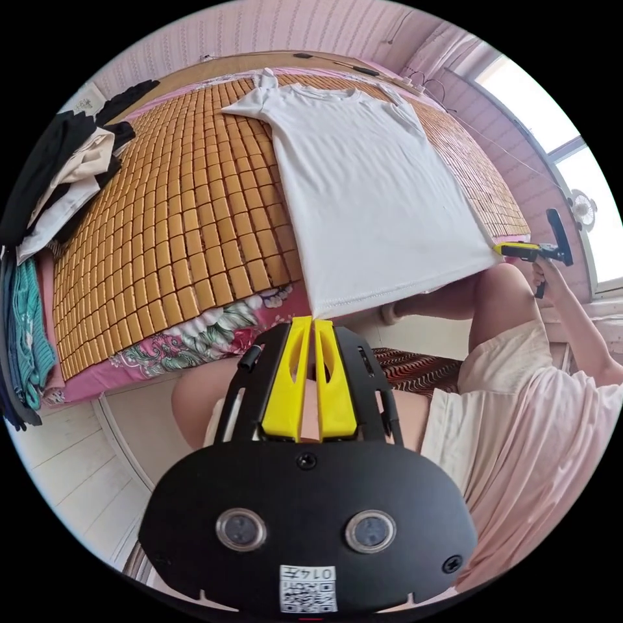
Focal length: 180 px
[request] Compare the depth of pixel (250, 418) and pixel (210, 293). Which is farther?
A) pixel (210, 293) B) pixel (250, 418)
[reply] A
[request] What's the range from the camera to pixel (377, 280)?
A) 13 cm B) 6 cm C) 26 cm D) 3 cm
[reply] C
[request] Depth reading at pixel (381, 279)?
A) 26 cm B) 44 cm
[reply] A
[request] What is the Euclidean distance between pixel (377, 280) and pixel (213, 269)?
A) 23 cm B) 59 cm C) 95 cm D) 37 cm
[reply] A
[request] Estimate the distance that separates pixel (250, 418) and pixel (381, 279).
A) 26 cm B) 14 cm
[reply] A
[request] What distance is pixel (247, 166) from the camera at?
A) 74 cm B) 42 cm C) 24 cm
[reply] C
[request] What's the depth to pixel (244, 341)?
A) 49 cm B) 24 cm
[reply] B
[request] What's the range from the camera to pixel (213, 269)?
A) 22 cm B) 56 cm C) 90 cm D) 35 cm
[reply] A
